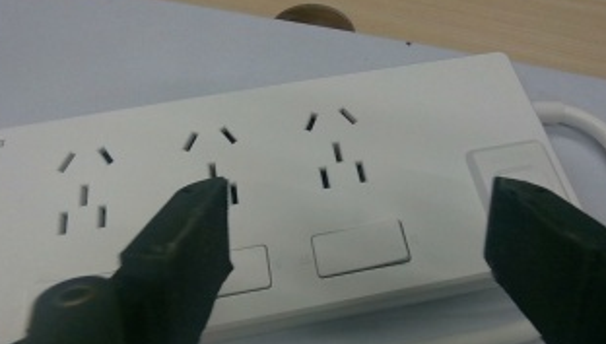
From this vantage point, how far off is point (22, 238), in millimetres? 140 mm
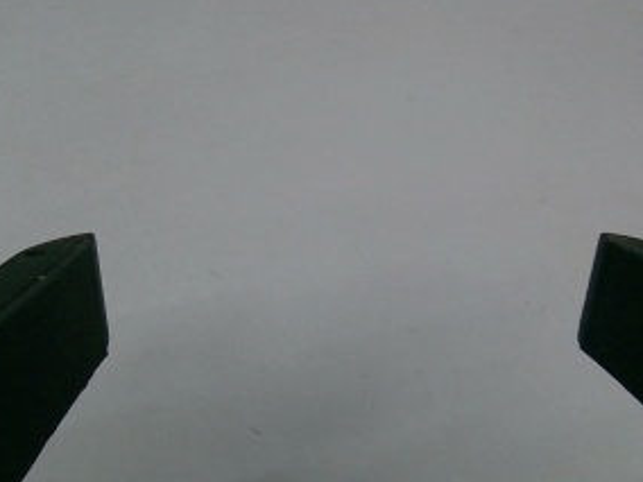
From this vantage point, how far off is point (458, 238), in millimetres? 186 mm
